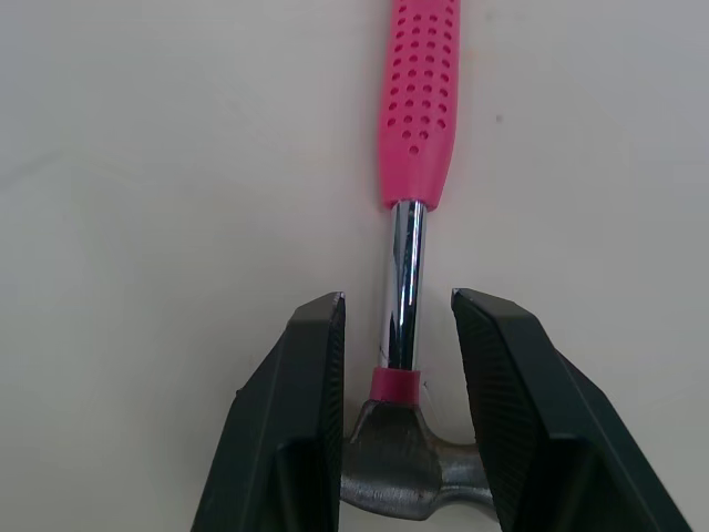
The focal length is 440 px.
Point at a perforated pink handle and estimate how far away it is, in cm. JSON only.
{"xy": [419, 100], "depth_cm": 11.4}
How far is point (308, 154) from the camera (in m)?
0.126
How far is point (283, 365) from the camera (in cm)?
6.7
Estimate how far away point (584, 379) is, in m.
0.063
